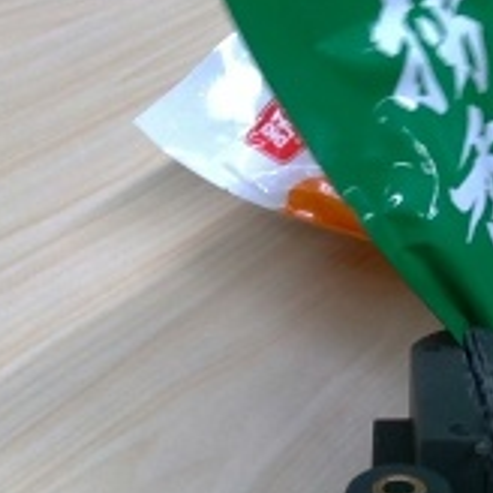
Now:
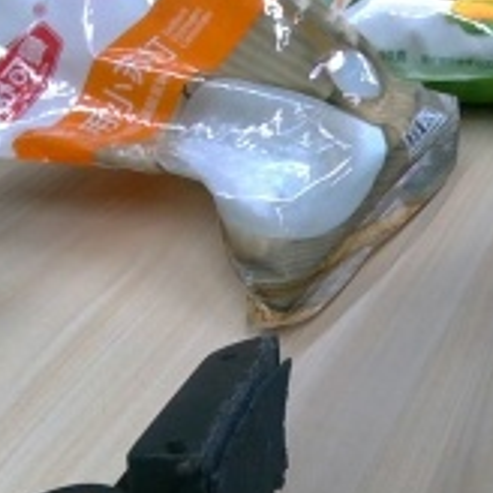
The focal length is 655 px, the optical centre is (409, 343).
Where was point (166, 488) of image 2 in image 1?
on the gripper
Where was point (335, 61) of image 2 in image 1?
out of view
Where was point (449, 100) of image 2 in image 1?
out of view
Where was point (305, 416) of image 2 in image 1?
out of view
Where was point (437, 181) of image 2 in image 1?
out of view
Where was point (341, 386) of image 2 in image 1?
out of view
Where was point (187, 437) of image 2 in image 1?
on the gripper
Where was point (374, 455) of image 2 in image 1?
out of view
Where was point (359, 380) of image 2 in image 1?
out of view
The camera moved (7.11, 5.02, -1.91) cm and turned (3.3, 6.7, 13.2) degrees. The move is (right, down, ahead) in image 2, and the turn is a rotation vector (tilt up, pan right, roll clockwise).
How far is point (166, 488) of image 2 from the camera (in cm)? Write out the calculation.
Match in image 1: it moves with the camera, so can't triangulate
Estimated depth ≈ 7.0 cm
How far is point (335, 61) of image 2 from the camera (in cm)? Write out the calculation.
Match in image 1: out of view, so can't triangulate
Estimated depth ≈ 28.4 cm
